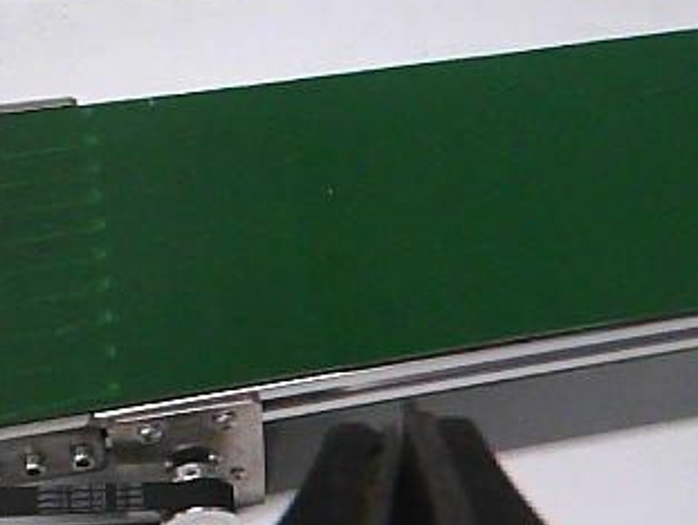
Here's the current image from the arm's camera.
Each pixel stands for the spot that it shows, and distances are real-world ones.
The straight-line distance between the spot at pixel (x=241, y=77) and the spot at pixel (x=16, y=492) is 28 centimeters.
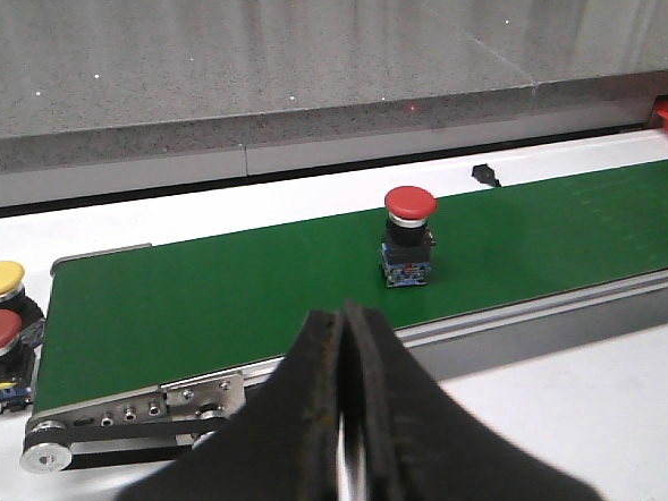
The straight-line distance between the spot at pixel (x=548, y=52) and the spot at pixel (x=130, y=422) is 71 centimeters.
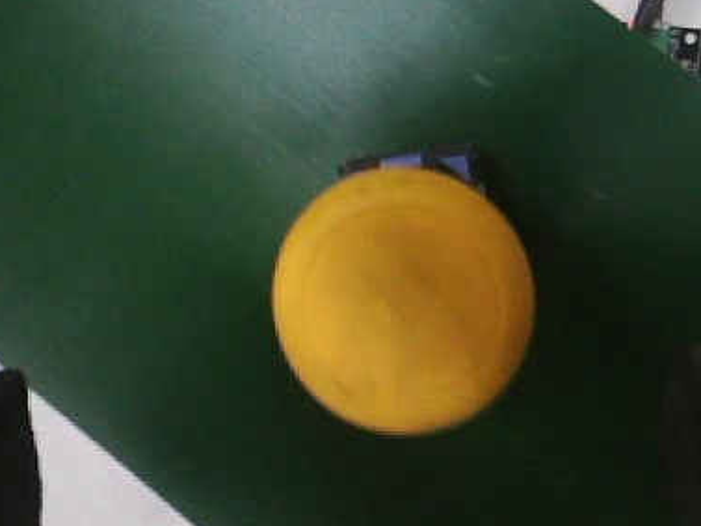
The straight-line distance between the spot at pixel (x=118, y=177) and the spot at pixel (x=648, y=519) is 14 centimeters.
